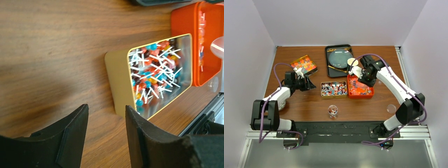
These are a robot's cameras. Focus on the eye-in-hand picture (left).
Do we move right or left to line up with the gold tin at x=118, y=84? right
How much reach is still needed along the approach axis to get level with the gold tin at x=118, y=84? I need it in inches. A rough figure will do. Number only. 2
